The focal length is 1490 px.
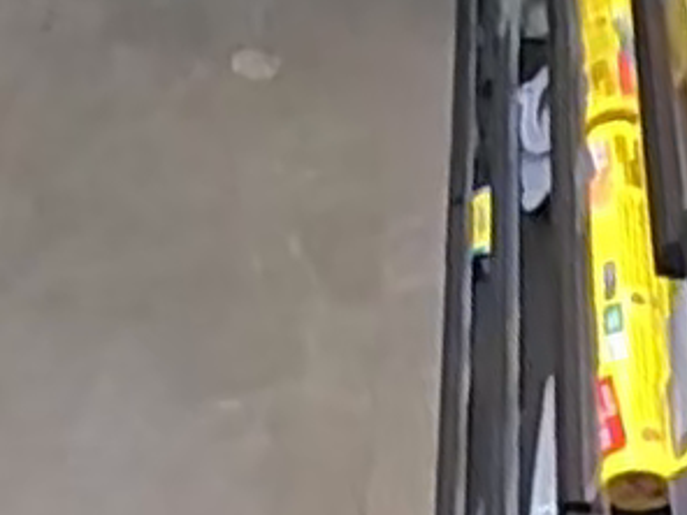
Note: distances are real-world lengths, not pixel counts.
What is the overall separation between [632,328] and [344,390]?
828 millimetres

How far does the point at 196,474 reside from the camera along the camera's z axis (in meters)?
1.82

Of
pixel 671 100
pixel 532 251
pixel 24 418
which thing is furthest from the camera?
pixel 24 418

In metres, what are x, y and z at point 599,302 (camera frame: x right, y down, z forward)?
(0.184, 0.032, 1.114)

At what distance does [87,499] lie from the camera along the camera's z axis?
1.77 m

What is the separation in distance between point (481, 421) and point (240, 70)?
2.826 feet

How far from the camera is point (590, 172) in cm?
125.0

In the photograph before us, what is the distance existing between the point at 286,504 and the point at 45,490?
0.29 m

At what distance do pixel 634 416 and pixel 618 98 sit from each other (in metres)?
0.31

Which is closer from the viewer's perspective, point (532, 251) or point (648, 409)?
point (648, 409)

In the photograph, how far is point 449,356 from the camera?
1.84 metres

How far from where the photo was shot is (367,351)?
1901mm

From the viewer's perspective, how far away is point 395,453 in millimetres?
1799

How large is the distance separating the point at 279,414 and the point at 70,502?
28.1 centimetres

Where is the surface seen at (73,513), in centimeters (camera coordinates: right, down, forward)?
(-31.8, 30.3, 174.8)

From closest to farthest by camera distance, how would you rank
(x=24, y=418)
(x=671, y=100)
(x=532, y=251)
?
(x=671, y=100), (x=532, y=251), (x=24, y=418)

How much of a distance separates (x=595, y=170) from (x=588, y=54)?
11.0 cm

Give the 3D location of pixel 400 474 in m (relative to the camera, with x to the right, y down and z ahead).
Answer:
(0.063, 0.250, 1.757)

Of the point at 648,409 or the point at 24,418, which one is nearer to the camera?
the point at 648,409

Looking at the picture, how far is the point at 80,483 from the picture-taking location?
1.79 m

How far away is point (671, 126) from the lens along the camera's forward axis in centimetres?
92.8

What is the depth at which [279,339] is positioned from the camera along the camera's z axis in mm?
1935
